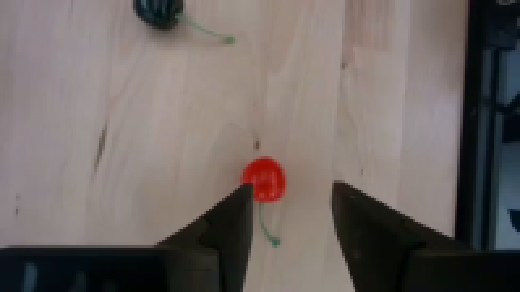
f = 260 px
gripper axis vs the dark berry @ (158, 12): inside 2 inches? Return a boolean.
false
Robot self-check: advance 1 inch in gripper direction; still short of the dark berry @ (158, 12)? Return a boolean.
true
